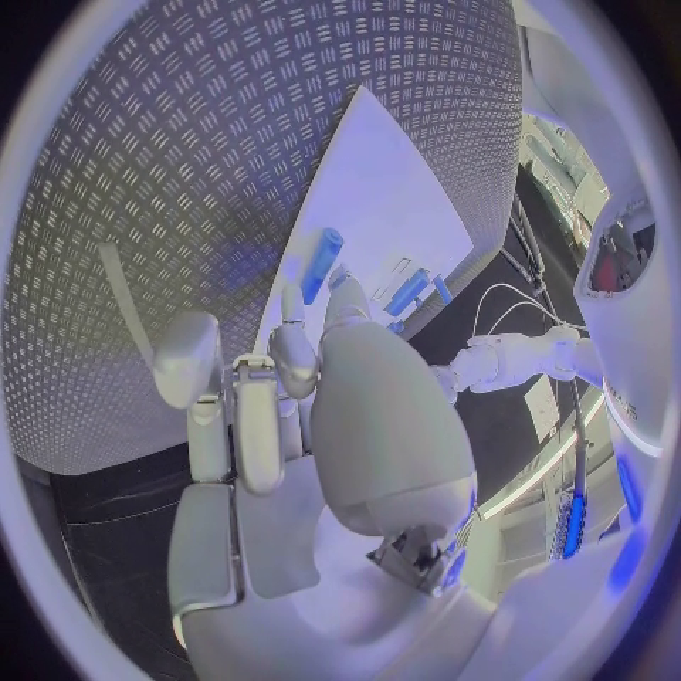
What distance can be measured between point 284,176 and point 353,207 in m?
0.051

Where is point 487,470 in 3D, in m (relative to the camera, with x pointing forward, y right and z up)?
(0.830, 0.923, -0.630)

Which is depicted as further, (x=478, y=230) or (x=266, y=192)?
(x=478, y=230)

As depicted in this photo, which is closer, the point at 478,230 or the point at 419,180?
the point at 419,180

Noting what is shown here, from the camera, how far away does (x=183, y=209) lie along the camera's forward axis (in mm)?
66

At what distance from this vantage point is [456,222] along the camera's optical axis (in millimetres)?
202

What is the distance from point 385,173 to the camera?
106 millimetres

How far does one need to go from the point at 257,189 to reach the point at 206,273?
2.05 inches

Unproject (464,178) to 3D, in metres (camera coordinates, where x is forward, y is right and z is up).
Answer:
(0.144, 0.136, 0.135)

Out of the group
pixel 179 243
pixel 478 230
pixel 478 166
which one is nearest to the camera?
pixel 179 243

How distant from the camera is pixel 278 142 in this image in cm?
6.9

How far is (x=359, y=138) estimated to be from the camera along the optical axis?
0.268 ft

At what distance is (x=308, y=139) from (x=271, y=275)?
3.13 inches

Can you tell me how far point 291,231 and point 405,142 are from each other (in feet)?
0.291

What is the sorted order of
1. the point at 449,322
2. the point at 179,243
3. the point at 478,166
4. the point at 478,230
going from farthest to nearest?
the point at 449,322 > the point at 478,230 > the point at 478,166 > the point at 179,243

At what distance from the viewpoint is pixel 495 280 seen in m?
0.622

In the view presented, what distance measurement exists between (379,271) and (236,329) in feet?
0.478

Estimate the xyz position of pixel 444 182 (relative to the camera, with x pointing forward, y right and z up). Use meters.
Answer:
(0.138, 0.104, 0.118)

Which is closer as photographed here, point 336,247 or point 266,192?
point 266,192

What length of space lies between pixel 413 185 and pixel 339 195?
0.067 m

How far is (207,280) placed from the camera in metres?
0.104

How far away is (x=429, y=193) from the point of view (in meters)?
0.139

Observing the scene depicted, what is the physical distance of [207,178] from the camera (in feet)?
0.208
